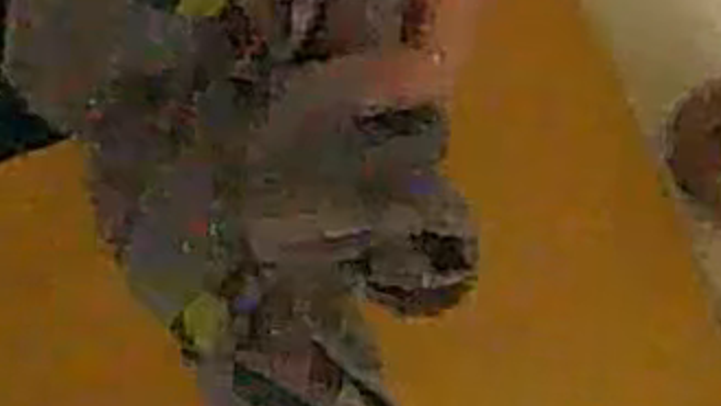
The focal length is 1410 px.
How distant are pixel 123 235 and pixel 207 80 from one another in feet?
0.178

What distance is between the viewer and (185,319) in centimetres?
41.3

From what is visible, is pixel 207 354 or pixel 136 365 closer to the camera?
pixel 207 354

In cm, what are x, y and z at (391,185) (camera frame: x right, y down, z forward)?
(0.9, -0.5, 40.7)

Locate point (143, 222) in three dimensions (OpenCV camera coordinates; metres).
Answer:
(-0.065, 0.006, 0.418)

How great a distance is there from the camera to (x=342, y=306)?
0.412 meters

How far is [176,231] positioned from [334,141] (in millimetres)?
55

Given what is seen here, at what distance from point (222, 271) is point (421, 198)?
2.41 inches

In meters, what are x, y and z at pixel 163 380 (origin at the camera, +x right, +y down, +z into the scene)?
(-0.097, 0.087, 0.693)

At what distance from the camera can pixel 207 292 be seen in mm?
412

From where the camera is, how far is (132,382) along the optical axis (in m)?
0.694

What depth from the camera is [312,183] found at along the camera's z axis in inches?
15.65

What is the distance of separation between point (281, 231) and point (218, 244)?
0.022 meters

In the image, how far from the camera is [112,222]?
0.423 m

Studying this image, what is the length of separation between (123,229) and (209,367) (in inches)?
1.92

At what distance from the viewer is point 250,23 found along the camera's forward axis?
1.313ft

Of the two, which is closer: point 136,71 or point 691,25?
point 136,71

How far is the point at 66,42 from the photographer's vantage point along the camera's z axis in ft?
1.398

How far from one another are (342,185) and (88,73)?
0.087m

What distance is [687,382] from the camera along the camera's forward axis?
64.7 centimetres

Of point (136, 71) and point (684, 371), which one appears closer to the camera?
point (136, 71)
